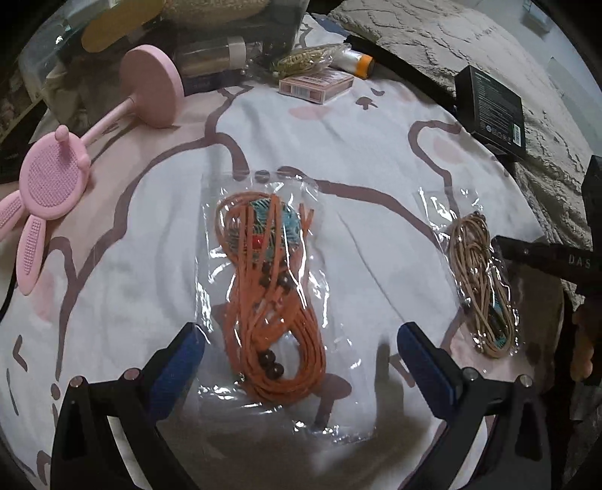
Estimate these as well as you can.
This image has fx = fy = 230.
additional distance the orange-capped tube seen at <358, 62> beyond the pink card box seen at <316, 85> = 3.7 centimetres
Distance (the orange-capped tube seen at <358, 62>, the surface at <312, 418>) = 39.8 centimetres
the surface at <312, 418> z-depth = 9.6 centimetres
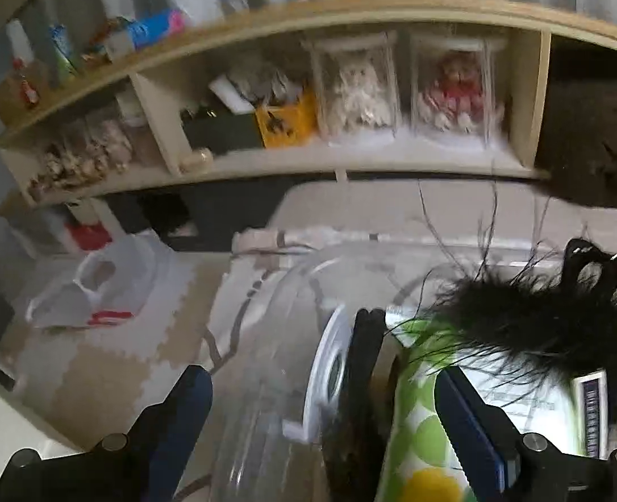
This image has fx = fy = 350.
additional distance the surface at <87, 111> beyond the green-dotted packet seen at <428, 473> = 66.3 centimetres
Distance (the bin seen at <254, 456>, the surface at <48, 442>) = 18.8 centimetres
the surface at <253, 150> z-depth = 71.0 centimetres
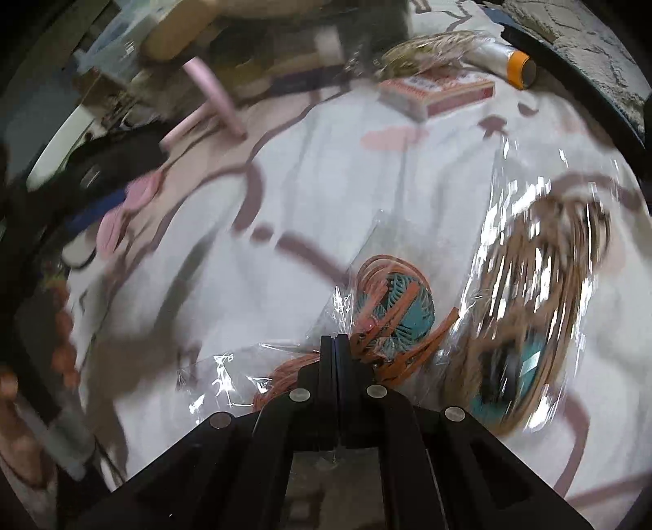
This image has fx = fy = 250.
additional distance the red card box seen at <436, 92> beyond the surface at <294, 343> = 2.9 centimetres
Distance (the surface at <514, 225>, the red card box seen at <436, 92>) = 14.0 centimetres
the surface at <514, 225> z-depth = 11.7 centimetres
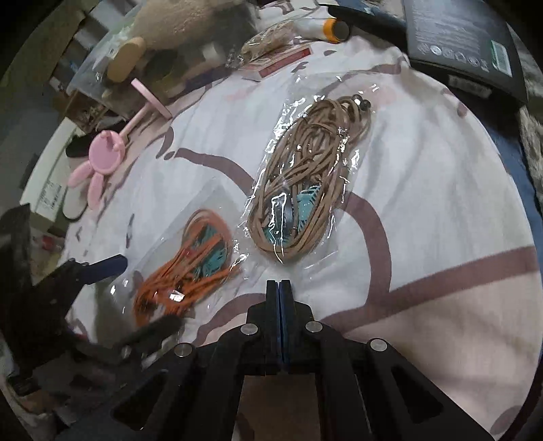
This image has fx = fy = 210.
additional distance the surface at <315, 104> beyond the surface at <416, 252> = 5.4 centimetres
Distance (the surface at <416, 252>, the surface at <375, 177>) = 4.7 centimetres
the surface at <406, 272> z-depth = 8.4 centimetres
